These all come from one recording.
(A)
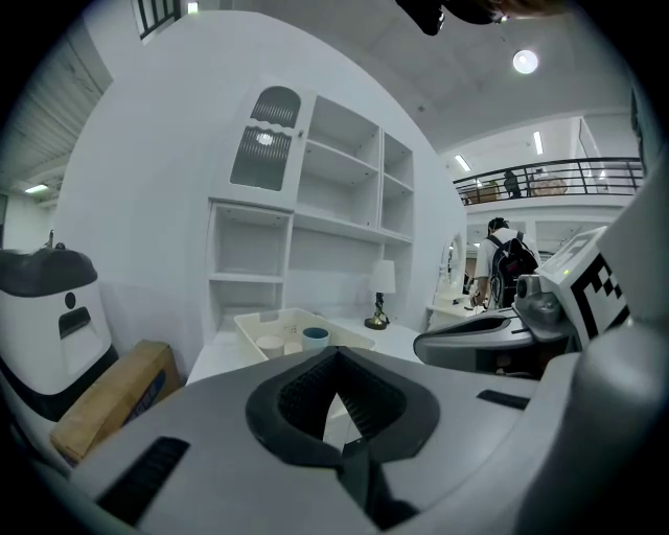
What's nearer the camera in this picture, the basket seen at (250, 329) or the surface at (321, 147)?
The basket seen at (250, 329).
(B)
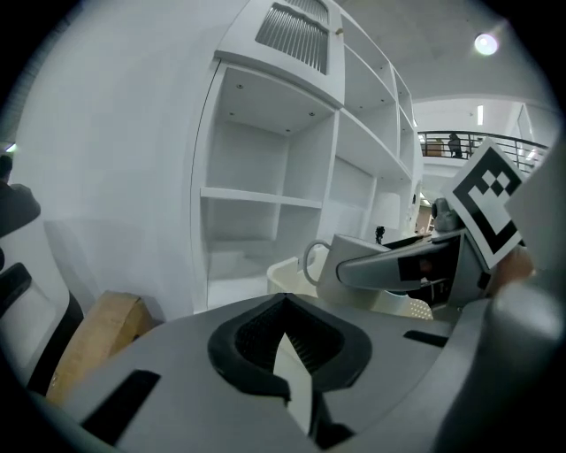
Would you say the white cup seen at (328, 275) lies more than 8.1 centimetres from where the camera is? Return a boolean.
True
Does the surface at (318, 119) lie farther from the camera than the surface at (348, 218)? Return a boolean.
False
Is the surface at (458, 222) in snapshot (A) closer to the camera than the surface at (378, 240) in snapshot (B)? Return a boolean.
False
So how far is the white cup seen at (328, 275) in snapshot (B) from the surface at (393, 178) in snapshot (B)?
88.0 centimetres.
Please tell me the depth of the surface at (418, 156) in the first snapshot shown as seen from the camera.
121.0 centimetres.
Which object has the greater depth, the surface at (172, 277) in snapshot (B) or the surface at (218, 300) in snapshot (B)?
The surface at (172, 277) in snapshot (B).
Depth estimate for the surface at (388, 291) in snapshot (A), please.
80.1 centimetres.
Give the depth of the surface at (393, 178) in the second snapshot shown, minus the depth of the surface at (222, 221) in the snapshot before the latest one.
12.4 centimetres.
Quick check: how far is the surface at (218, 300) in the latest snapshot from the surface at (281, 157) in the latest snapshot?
49.0 centimetres.
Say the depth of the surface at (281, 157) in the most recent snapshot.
46.0 centimetres.
